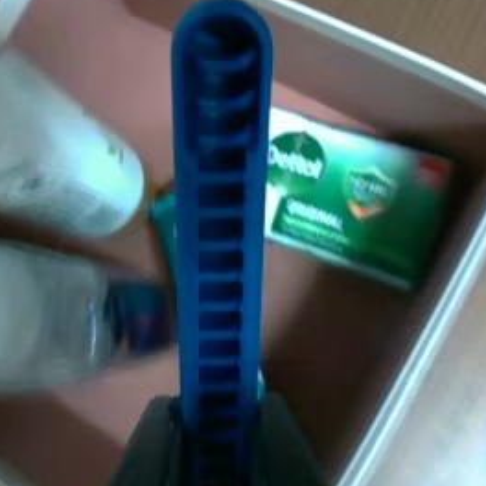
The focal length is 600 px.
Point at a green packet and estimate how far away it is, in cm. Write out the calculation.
Pixel: (356, 188)
Endpoints: (328, 261), (365, 136)
Apparent span = sqrt((365 - 328)^2 + (261 - 136)^2) = 130 px
Physical span ≈ 5.4 cm
Depth = focal length * physical span / apparent span = 600 * 5.4 / 130 = 24.9 cm
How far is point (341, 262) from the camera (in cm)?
24.8
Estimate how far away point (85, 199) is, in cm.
22.1
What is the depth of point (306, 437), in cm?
26.2
